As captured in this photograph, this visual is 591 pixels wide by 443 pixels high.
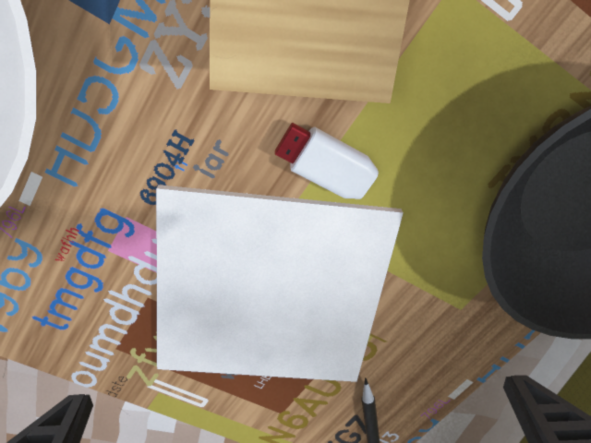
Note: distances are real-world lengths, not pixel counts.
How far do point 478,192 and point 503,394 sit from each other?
0.133m

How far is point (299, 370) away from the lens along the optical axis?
0.267m

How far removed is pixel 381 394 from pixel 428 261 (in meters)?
0.090

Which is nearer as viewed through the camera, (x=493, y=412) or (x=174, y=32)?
(x=174, y=32)

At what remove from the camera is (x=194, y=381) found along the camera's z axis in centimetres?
27.3

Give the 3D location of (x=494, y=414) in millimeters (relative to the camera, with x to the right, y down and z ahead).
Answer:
(114, 111, 297)

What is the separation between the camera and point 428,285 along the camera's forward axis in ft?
0.807

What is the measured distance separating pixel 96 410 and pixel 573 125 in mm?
265

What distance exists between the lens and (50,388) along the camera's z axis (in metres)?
0.272

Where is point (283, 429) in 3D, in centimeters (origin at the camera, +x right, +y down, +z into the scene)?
(-0.7, 11.9, 29.5)

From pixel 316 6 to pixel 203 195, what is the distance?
0.095 m

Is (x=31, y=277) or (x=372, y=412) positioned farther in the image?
(x=372, y=412)

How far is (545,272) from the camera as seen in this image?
0.231 m

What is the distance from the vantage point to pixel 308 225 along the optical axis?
8.74 inches

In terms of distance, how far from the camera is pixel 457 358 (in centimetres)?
27.2

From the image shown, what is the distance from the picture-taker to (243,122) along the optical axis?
7.91 inches

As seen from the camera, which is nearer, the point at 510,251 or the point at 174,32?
the point at 174,32
